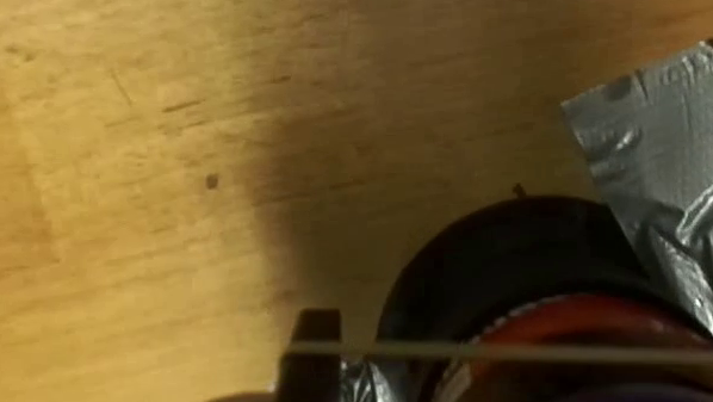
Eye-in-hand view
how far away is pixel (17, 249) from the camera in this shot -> 10.7 inches
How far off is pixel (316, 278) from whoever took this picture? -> 10.4 inches
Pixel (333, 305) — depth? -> 10.4 inches
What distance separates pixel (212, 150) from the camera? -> 10.3 inches
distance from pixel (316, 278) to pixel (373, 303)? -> 0.7 inches
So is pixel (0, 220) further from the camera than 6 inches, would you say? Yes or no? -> Yes
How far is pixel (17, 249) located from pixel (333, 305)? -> 3.8 inches
